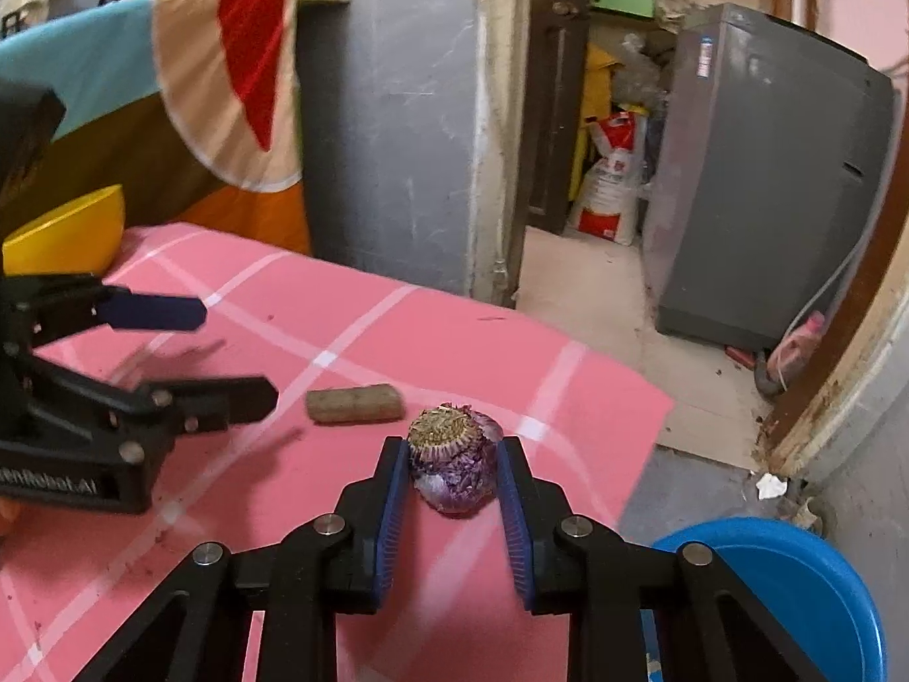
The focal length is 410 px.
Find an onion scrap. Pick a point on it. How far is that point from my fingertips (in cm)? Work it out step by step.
Where the fingertips would meet: pixel (449, 454), depth ≈ 12.9 cm
Onion scrap: pixel (454, 460), depth ≈ 12.0 cm
Ahead = object depth − fingertip depth = 12.0 − 12.9 = -0.9 cm
Right of the fingertips ≈ 0.1 cm
Down from the fingertips ≈ -0.1 cm
Total distance = √(ahead² + right² + down²) = √((-0.9)² + 0.1² + (-0.1)²) = 0.9 cm
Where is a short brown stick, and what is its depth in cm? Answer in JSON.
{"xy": [355, 406], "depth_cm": 15.5}
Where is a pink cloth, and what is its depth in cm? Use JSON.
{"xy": [425, 338], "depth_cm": 20.2}
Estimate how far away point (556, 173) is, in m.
1.25
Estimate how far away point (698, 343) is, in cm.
94.0
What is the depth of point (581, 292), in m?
1.11
